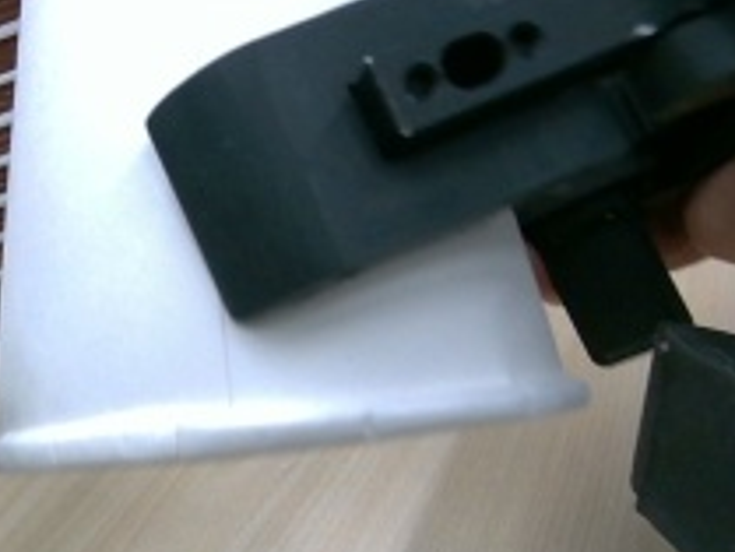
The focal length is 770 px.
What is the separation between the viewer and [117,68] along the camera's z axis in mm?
70

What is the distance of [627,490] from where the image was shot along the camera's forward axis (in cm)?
23.8

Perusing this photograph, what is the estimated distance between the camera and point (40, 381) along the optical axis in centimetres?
6.7

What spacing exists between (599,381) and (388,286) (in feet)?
0.74

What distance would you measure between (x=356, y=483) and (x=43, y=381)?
18.4 centimetres

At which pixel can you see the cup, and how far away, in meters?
(128,138), 0.068 meters

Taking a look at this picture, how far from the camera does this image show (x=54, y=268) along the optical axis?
0.223 ft

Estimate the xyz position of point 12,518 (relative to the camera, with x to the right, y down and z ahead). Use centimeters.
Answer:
(-11.3, 7.8, 22.6)

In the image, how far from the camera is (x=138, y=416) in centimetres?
6.2

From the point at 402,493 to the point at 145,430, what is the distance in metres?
0.18

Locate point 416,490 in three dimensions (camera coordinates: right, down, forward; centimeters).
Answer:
(1.4, 6.5, 23.7)

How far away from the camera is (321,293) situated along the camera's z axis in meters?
0.06

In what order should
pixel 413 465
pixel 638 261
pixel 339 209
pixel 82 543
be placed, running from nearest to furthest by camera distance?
1. pixel 339 209
2. pixel 638 261
3. pixel 82 543
4. pixel 413 465

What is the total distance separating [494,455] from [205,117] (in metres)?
0.21

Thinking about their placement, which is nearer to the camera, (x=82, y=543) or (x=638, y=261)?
(x=638, y=261)

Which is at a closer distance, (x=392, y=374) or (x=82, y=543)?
(x=392, y=374)

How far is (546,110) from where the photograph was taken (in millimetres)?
64

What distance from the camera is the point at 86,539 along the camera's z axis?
220mm
